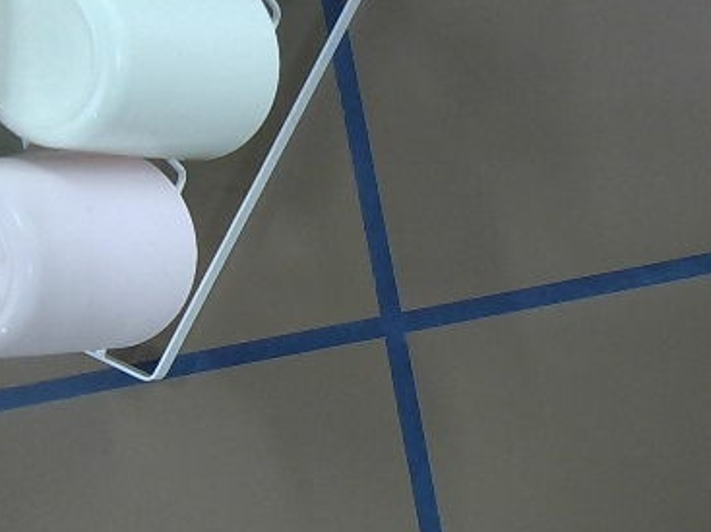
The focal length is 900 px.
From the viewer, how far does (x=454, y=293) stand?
16.46 inches

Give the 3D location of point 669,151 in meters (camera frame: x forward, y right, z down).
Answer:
(0.415, 0.148, -0.054)

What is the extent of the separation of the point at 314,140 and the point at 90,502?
0.646ft

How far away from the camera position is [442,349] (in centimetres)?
41.6

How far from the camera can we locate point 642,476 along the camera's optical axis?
399 millimetres

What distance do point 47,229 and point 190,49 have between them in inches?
2.93

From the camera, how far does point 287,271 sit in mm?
427

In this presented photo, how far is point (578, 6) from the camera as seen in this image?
42.7cm

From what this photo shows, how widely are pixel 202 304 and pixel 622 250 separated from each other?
7.79 inches

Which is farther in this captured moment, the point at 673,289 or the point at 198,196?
the point at 198,196

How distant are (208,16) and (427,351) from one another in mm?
180

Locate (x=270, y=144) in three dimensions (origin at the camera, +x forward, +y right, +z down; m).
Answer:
(0.434, -0.039, -0.057)

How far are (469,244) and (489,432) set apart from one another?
0.09m

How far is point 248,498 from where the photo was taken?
41.7 centimetres

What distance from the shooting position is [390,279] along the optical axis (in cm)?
42.2

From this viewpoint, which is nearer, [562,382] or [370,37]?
[562,382]

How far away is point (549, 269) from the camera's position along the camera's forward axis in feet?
1.36

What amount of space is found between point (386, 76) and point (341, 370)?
5.54 inches

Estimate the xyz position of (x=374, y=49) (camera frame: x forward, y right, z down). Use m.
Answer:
(0.435, 0.010, -0.103)

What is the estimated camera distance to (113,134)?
294mm
